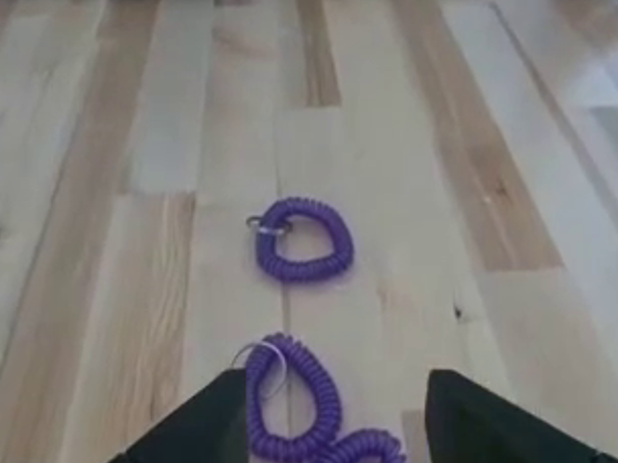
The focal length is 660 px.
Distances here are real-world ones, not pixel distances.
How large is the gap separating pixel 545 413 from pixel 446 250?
0.096m

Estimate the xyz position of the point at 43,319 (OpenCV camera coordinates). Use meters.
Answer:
(-0.120, 0.040, 0.290)

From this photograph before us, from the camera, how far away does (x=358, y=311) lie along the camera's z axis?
0.293 metres

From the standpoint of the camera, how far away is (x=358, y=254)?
1.052ft

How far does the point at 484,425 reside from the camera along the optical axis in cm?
8.3

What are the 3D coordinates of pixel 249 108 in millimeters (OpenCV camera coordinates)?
(-38, -77, 423)

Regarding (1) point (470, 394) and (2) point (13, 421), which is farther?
(2) point (13, 421)

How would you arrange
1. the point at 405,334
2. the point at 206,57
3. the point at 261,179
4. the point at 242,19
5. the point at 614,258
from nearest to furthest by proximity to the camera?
the point at 405,334 < the point at 614,258 < the point at 261,179 < the point at 206,57 < the point at 242,19

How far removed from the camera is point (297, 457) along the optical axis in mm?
234

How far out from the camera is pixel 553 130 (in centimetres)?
40.0

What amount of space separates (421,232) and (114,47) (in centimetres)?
28.5

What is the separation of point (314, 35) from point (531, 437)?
1.481 ft

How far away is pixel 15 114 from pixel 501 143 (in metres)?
0.302

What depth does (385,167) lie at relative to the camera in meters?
0.374

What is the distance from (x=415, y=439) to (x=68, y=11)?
1.491ft

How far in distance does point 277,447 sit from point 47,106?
0.973 feet

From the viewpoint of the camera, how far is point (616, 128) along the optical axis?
40.1cm

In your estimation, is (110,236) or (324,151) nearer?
(110,236)

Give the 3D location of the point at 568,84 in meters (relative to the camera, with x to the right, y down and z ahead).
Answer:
(0.167, -0.094, 0.440)

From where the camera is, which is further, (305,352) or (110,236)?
(110,236)

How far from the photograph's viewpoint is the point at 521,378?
265 millimetres

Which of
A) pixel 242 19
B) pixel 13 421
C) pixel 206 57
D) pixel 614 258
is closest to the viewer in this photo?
pixel 13 421

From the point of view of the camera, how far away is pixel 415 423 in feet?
0.818
